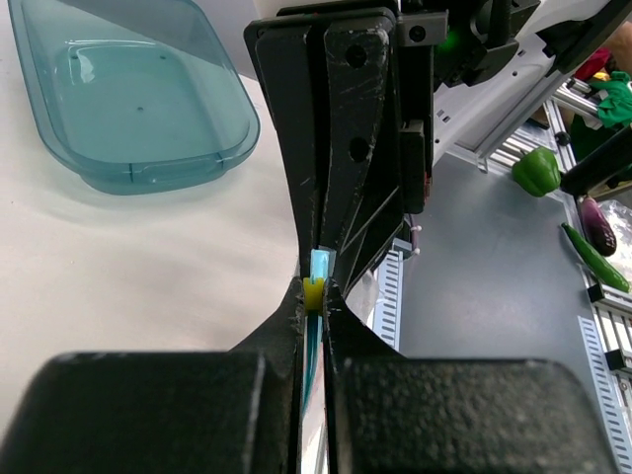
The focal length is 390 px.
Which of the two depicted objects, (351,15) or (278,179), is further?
(278,179)

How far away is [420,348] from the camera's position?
0.515 m

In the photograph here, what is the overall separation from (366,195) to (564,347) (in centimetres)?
60.0

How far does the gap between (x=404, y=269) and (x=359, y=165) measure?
44.4 cm

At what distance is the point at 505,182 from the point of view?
2.587ft

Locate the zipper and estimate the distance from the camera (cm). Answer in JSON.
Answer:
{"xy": [313, 293], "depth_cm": 13.1}

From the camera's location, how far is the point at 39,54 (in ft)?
1.583

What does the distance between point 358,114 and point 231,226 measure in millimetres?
393

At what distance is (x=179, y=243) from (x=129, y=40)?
0.390m

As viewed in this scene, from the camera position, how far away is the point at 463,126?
1.429 ft

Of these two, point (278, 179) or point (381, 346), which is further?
point (278, 179)

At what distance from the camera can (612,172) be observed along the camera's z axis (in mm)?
791

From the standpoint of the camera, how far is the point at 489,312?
0.590 m

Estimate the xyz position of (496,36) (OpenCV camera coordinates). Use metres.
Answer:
(0.112, -0.129, 0.241)

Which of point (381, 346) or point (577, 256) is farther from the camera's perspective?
point (577, 256)

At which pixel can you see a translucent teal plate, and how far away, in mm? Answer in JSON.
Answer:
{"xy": [128, 100], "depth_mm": 567}

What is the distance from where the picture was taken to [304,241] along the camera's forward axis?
0.170 metres

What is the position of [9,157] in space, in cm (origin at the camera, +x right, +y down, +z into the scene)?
(-37.2, -9.9, 45.8)

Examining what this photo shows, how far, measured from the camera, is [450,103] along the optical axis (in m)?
0.431
